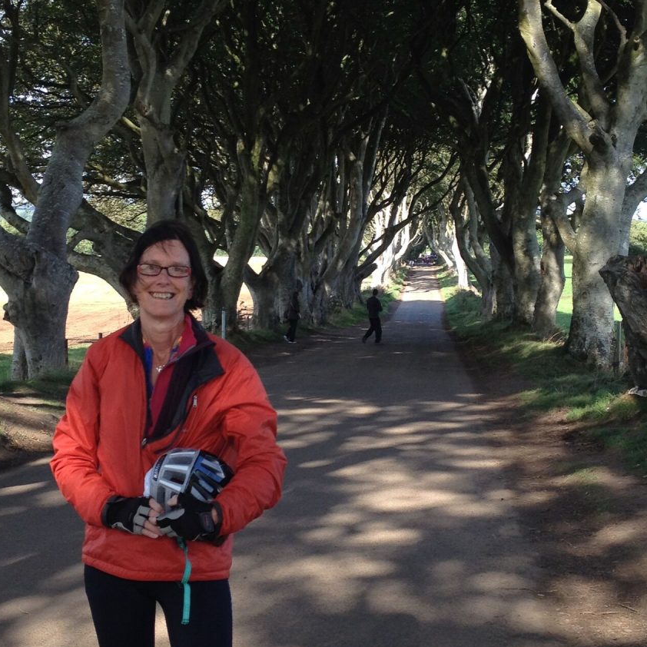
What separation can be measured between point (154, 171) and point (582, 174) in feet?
24.2

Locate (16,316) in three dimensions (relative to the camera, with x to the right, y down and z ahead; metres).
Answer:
(-4.04, -0.09, 13.12)

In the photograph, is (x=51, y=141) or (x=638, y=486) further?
(x=51, y=141)

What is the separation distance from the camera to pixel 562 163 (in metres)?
21.2

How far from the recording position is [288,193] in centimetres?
2772

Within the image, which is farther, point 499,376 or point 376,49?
point 376,49

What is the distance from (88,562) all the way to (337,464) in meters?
6.97

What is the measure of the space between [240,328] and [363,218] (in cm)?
988

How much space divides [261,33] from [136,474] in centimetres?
2149

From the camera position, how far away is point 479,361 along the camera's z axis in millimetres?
22145

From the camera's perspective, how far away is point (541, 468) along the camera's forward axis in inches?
384

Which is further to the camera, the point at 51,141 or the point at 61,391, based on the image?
the point at 51,141

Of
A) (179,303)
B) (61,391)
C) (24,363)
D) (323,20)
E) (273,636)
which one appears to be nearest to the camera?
(179,303)

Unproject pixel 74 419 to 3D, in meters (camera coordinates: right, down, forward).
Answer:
(-0.79, 0.31, 3.15)

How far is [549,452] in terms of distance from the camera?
10.6 metres

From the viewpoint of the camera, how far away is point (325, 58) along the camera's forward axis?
23.5m

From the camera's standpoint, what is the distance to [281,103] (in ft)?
83.0

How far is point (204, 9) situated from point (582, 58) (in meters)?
6.04

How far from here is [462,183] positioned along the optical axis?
33.5m

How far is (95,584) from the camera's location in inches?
119

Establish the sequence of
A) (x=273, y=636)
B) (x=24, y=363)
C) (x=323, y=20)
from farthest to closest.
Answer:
(x=323, y=20) > (x=24, y=363) > (x=273, y=636)

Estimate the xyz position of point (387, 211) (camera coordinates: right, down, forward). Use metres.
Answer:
(3.73, -6.50, 58.20)

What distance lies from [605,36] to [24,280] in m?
12.0
